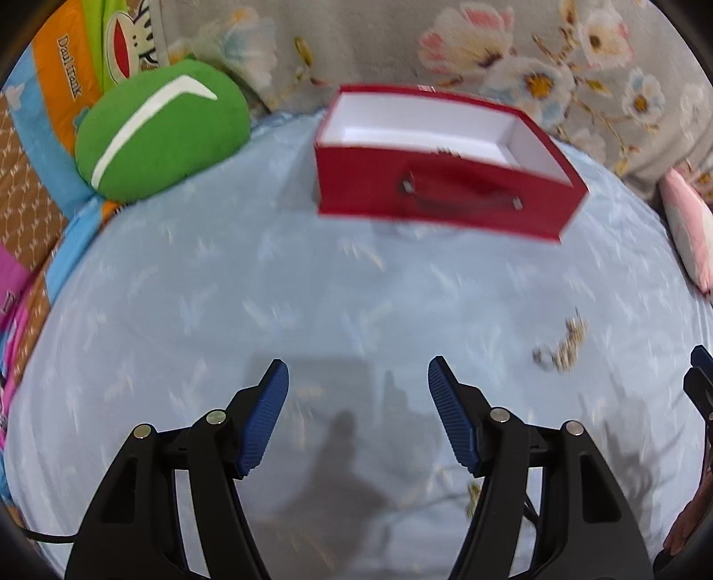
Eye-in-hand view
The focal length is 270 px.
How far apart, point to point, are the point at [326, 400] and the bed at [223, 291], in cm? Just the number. 14.2
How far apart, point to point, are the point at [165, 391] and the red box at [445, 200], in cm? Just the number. 32.8
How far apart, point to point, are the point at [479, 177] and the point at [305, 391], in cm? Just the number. 25.5
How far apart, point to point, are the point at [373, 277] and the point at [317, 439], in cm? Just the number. 14.7
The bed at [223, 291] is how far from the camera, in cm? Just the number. 23.7
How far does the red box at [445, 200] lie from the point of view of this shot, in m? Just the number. 0.277
